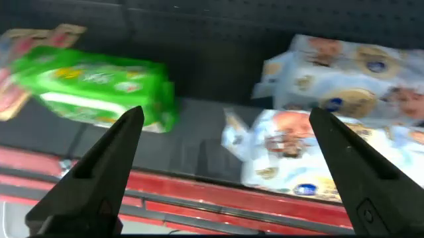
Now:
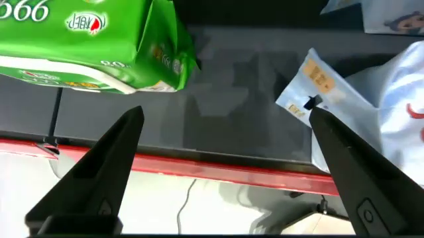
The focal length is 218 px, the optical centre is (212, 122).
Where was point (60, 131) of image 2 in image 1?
[77, 152]
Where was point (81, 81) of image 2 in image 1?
[109, 117]
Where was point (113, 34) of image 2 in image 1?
[139, 92]
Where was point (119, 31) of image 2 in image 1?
[142, 92]
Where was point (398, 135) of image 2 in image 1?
[260, 144]
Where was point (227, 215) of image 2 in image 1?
out of view
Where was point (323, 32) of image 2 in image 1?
[253, 108]
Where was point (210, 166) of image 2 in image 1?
[178, 182]
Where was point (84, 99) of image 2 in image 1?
[99, 133]
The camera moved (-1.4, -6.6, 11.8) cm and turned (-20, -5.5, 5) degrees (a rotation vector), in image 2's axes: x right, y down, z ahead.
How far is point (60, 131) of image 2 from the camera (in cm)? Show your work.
Match in image 1: (77, 152)
Lens distortion: small
Corrected for the turn = (77, 152) rotated by (20, 5.5, -5) degrees = (104, 86)
Parallax in y = 86 - 131 = -45 px
Pixels from centre = 86 - 122 = -36 px
Depth = (focal length * move down - pixels from centre * move ahead) / parallax = (218 * (-6.6) - (-36) * 11.8) / (-45) = (-1438.8 - (-424.8)) / (-45) = -1014 / (-45) = 22.5 cm
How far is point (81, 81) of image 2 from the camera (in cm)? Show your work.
Match in image 1: (109, 117)
Lens distortion: small
Corrected for the turn = (109, 117) rotated by (20, 5.5, -5) degrees = (125, 48)
Parallax in x = 125 - 81 = 44 px
Pixels from centre = 125 - 212 = -87 px
Depth = (focal length * move right - pixels from centre * move ahead) / parallax = (218 * (-1.4) - (-87) * 11.8) / 44 = (-305.2 - (-1026.6)) / 44 = 721.4 / 44 = 16.4 cm
